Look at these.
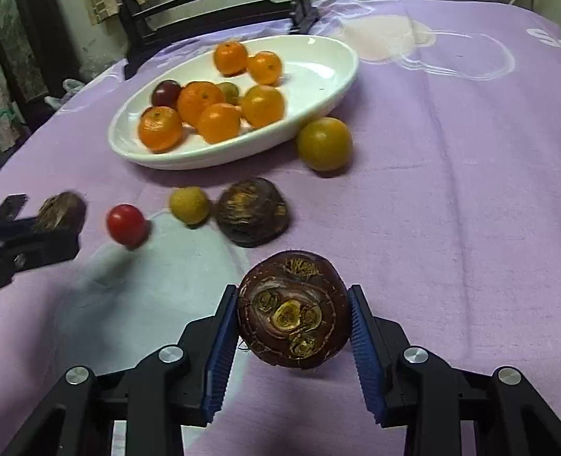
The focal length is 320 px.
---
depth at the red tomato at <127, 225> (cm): 20.4
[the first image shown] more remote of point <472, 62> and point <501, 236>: point <472, 62>
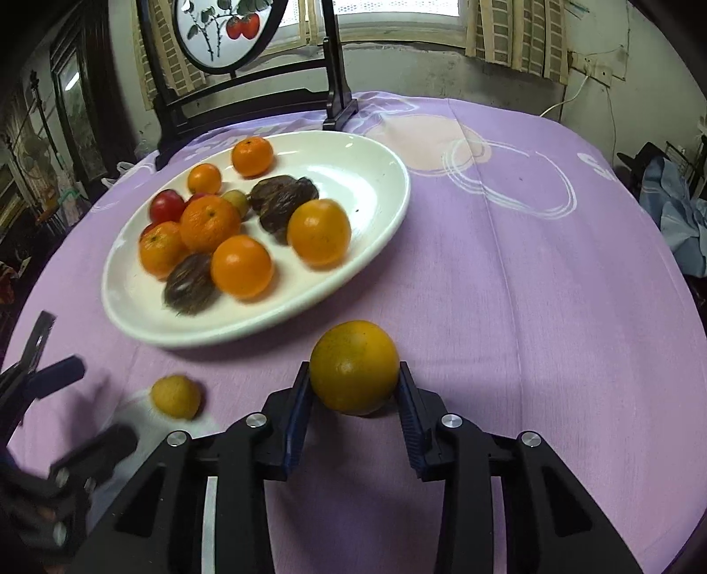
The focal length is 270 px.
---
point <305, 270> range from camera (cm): 16.3
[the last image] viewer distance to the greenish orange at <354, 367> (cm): 9.7
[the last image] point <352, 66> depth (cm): 69.5
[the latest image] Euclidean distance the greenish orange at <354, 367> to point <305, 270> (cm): 8.4
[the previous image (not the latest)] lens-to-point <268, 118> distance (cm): 23.9
